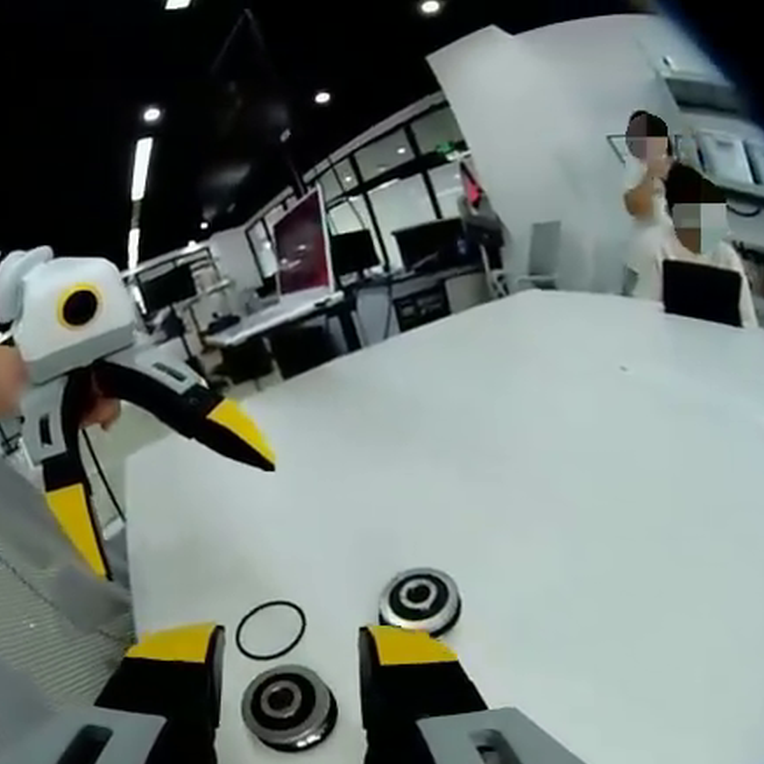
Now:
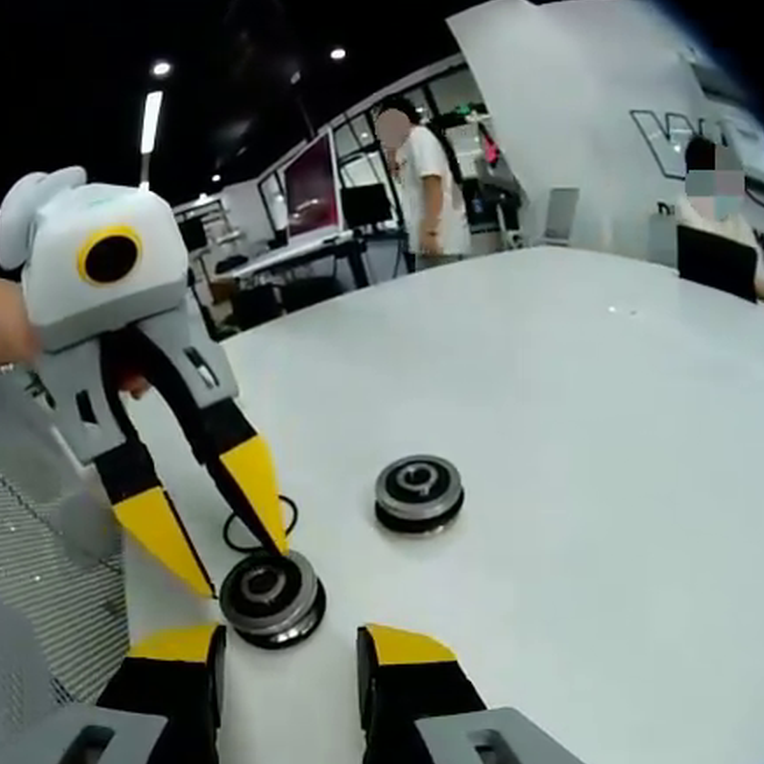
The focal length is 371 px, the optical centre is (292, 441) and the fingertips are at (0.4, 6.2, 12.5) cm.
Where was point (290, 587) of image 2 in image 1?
[305, 704]
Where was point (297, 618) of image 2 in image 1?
[313, 729]
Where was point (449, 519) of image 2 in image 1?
[447, 629]
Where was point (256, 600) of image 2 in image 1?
[276, 715]
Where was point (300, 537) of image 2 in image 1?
[307, 643]
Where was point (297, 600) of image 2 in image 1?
[312, 714]
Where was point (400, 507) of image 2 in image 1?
[403, 623]
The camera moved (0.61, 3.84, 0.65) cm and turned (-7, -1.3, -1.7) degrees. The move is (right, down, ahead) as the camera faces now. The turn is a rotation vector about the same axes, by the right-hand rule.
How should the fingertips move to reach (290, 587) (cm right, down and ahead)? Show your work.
In image 1: (305, 704)
Lens distortion: too large to triangulate
Depth by eye ≈ 13.8 cm
Right of the camera ≈ -0.1 cm
Down from the camera ≈ 5.8 cm
Offset = (right, down, depth) − fingertips = (-0.1, 5.8, 13.8) − (0.4, 6.2, 12.5) = (-0.5, -0.4, 1.3) cm
If I closed now, would that point be between the fingertips? maybe
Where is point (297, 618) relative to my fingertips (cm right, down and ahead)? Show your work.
In image 1: (313, 729)
Lens distortion: too large to triangulate
Depth by eye ≈ 12.9 cm
Right of the camera ≈ 0.2 cm
Down from the camera ≈ 6.7 cm
Offset = (right, down, depth) − fingertips = (0.2, 6.7, 12.9) − (0.4, 6.2, 12.5) = (-0.2, 0.5, 0.4) cm
If I closed now, would that point be between the fingertips? yes
